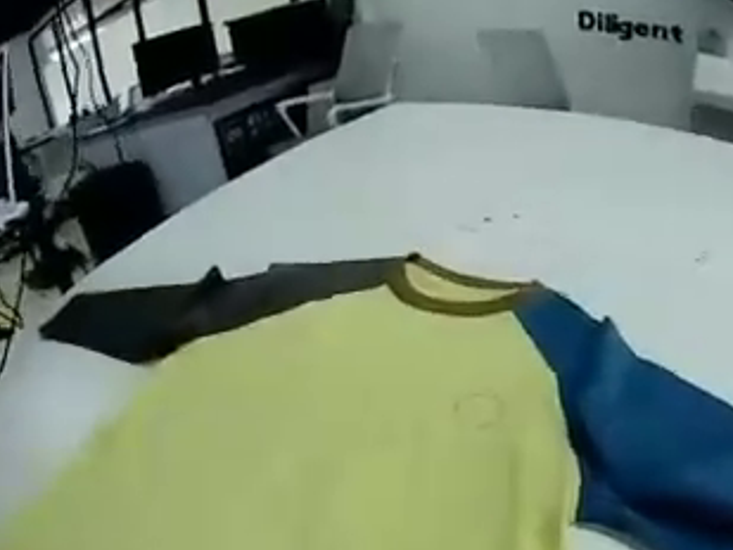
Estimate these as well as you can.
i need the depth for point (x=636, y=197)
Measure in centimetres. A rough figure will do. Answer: 56 centimetres
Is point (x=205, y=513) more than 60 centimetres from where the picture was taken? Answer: no
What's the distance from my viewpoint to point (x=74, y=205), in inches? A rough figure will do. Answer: 96 inches
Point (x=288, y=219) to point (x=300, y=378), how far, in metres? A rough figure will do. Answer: 0.31 metres
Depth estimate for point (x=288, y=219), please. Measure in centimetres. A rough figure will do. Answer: 63 centimetres
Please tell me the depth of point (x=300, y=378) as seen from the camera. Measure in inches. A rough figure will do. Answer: 14 inches
